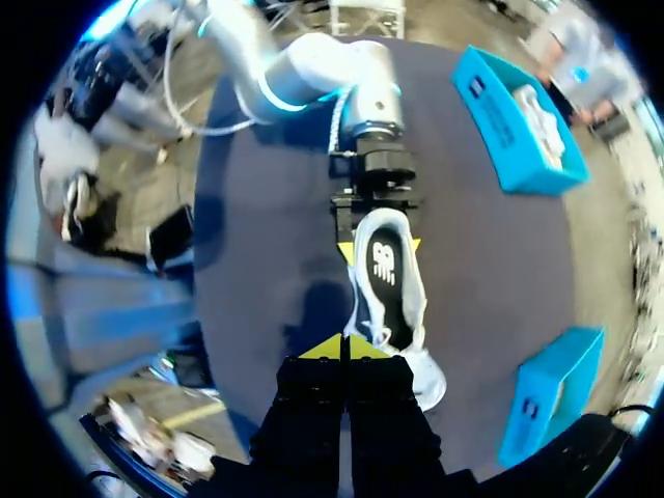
Euclidean point column 257, row 296–point column 339, row 115 (cm) = 31
shallower of point column 523, row 282 and point column 299, row 70 = point column 299, row 70
d(point column 299, row 70, point column 523, row 282) (cm) = 56
point column 298, row 337 depth (from camera) (cm) = 33
distance from camera to point column 508, row 338 (cm) = 35
more distant: point column 339, row 115 or point column 257, row 296 = point column 257, row 296
point column 494, row 141 depth (from camera) (cm) = 36
3D distance between point column 494, row 141 and point column 508, row 338 (cm) = 44
